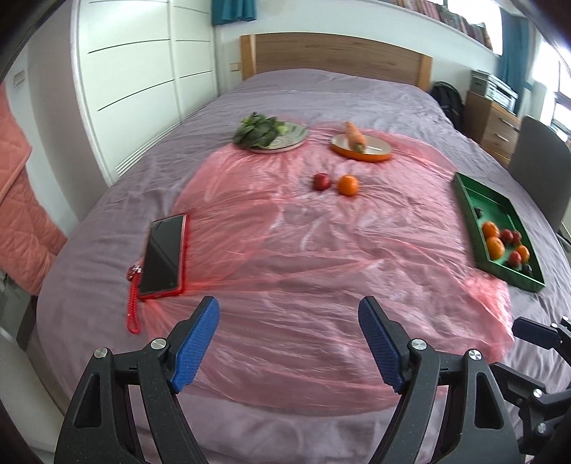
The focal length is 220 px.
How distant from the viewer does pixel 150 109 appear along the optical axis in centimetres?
86.2

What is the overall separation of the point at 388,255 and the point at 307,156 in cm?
30.2

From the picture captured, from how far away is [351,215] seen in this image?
34.0 centimetres

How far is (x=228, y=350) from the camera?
20.9 cm

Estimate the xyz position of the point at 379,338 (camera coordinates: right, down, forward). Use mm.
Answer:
(41, 43, 85)

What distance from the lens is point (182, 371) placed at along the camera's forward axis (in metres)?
0.064

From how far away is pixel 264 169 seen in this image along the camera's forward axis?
427 millimetres

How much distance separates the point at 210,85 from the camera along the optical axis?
1425mm

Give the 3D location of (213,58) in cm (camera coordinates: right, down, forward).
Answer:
(-62.4, -158.1, 132.8)

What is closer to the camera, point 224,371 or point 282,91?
point 224,371

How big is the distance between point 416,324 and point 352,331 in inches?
3.22

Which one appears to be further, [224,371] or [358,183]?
[358,183]

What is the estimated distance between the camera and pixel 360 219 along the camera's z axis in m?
0.334

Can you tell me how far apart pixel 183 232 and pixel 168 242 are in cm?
3.0

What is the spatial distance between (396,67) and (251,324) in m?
1.962

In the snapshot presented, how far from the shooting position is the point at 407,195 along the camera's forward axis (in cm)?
37.4

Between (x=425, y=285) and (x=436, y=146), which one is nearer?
(x=425, y=285)

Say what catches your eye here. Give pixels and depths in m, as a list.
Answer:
- carrot (355, 137): 0.485 m
- silver plate (293, 137): 0.586 m
- phone (164, 257): 0.300 m
- red fruit (321, 181): 0.389 m
- orange plate (371, 151): 0.506 m
- pink plastic sheet (303, 257): 0.287 m
